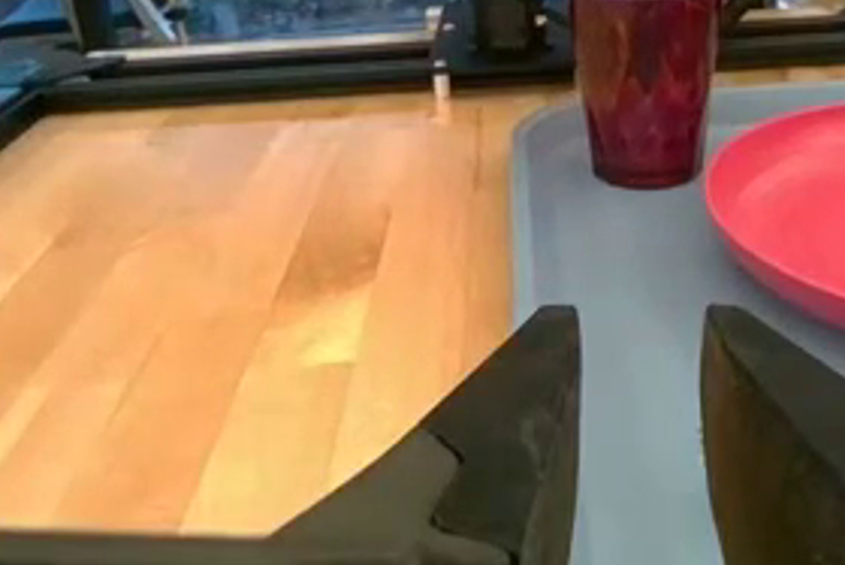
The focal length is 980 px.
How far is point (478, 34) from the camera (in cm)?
76.1
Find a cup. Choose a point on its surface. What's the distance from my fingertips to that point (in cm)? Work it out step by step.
Where the fingertips would meet: pixel (636, 347), depth: about 11.0 cm
Cup: pixel (641, 4), depth: about 51.6 cm
Ahead = object depth - fingertip depth = 51.6 - 11.0 = 40.6 cm
Right of the fingertips: about 4.0 cm
Down from the fingertips: about -11.0 cm
Distance = sqrt(ahead^2 + right^2 + down^2) = sqrt(40.6^2 + 4.0^2 + (-11.0)^2) = 42.3 cm
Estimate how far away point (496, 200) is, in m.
0.568
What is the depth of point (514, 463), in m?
0.069
